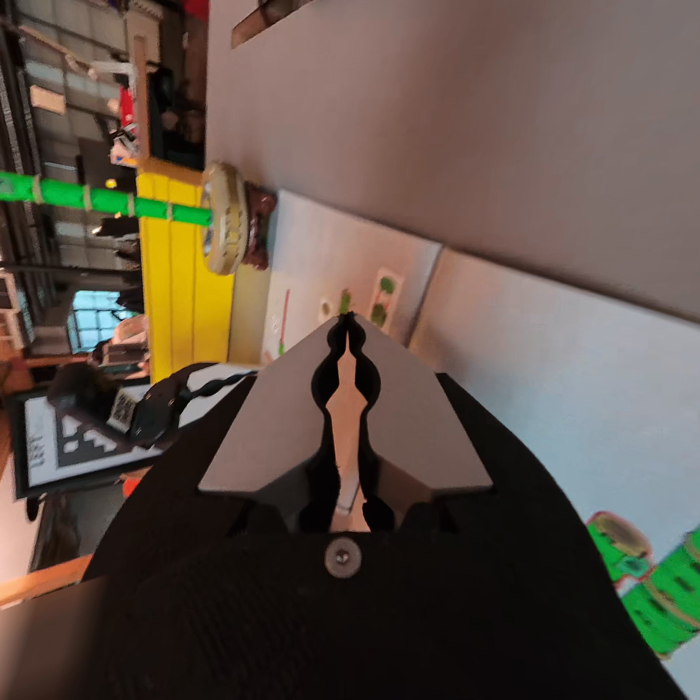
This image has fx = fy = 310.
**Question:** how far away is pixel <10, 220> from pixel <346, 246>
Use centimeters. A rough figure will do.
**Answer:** approx. 737 centimeters

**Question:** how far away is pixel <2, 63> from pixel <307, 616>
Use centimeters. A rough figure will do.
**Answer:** approx. 760 centimeters

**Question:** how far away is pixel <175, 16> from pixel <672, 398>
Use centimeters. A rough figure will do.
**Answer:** approx. 660 centimeters

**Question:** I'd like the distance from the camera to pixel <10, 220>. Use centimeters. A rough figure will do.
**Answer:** approx. 479 centimeters

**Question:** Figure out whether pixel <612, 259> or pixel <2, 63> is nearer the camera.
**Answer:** pixel <612, 259>

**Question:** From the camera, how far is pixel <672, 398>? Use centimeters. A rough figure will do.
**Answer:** approx. 8 centimeters

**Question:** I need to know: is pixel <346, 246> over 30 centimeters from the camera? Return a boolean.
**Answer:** false

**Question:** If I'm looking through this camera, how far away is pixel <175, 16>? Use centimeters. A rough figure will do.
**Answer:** approx. 409 centimeters

